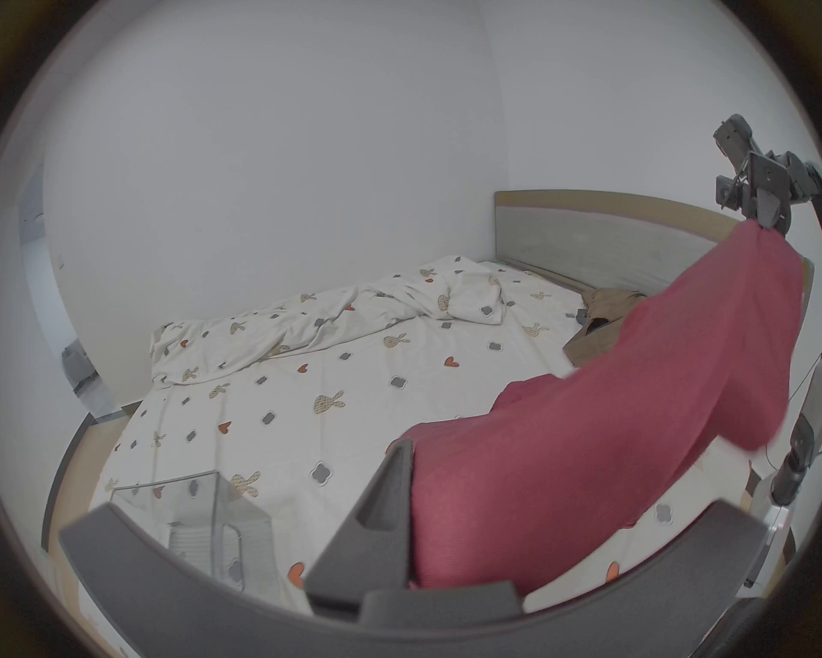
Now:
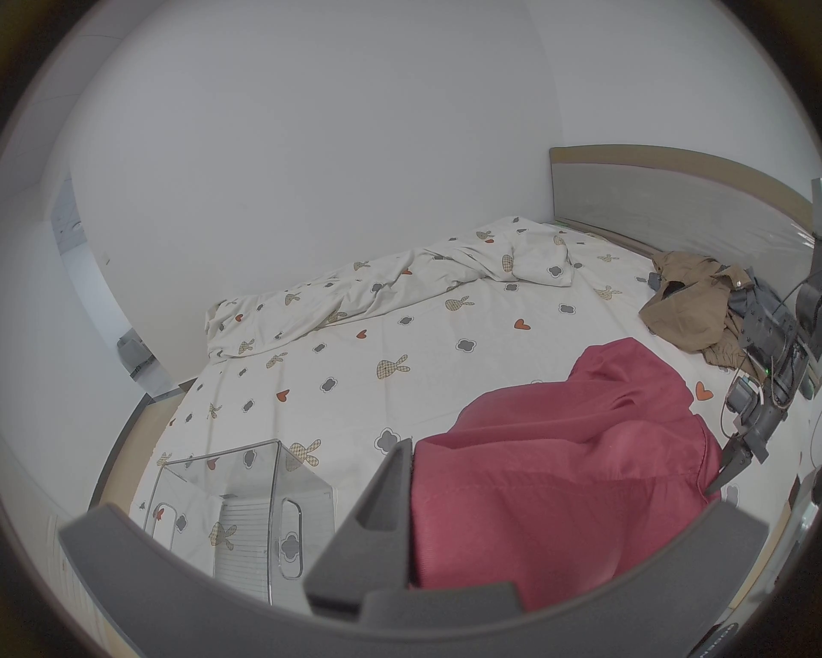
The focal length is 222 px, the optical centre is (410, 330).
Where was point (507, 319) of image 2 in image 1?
[438, 357]
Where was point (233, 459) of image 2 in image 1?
[178, 488]
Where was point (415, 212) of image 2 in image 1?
[362, 248]
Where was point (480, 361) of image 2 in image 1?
[410, 397]
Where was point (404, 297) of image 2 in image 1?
[345, 333]
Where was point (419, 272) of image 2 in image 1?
[361, 308]
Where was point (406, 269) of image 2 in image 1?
[349, 305]
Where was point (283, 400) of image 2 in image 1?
[224, 432]
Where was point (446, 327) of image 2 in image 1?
[382, 363]
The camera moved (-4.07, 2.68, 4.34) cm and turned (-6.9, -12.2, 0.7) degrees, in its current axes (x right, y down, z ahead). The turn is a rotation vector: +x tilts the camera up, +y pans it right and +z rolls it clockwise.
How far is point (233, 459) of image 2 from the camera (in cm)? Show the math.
Match in image 1: (178, 488)
Lens distortion: too large to triangulate
Depth: about 23.5 cm
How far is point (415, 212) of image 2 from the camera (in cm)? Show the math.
Match in image 1: (362, 248)
Lens distortion: too large to triangulate
Depth: about 96.5 cm
